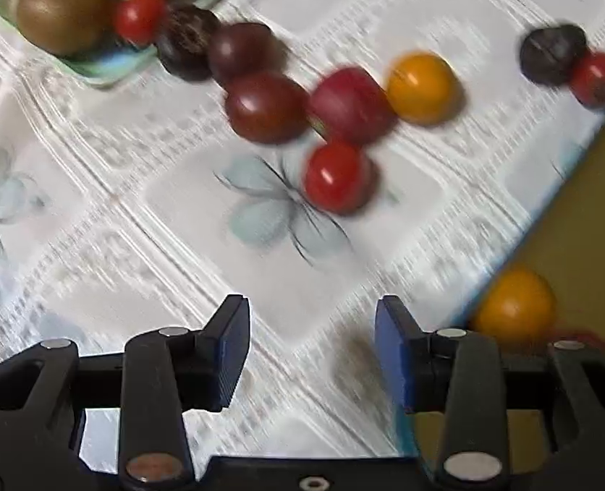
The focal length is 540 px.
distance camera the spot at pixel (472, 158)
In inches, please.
10.6 in
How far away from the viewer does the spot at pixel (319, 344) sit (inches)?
9.1 in
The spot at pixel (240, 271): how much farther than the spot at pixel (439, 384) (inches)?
5.6 in
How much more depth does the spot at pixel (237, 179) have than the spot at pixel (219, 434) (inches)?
1.8 in
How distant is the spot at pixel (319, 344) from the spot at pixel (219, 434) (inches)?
2.3 in
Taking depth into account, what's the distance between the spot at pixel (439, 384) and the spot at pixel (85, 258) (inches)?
8.0 in
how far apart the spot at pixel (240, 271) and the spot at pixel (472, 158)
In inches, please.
5.2 in
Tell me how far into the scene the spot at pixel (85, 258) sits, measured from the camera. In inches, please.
10.0 in
